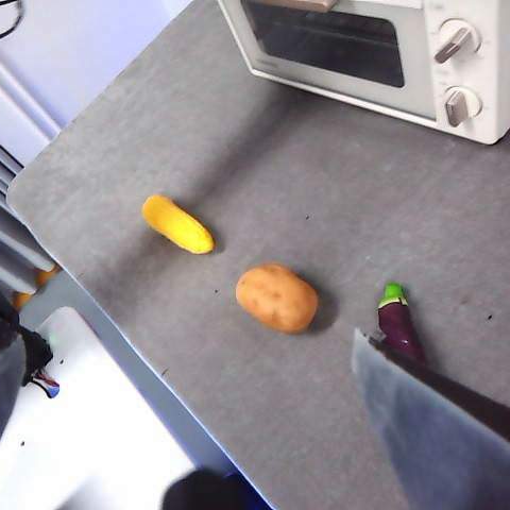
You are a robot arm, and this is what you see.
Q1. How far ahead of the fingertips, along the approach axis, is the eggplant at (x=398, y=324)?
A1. 26.6 cm

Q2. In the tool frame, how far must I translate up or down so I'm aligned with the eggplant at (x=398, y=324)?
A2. 14.5 cm down

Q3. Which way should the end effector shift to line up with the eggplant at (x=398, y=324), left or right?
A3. right

